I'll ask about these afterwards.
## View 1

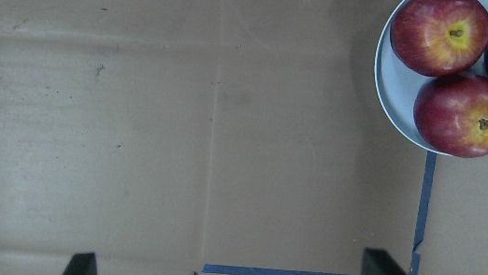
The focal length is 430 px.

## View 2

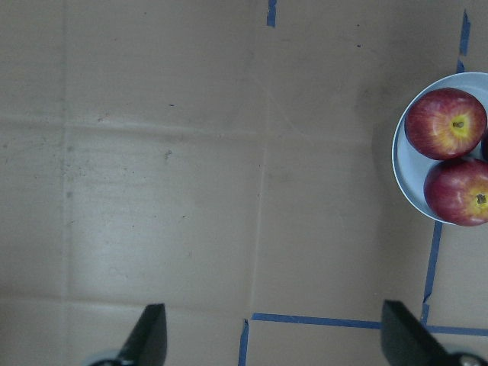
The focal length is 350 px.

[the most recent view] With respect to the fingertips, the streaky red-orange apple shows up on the right side of the frame.
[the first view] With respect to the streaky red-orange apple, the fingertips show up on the left side of the frame.
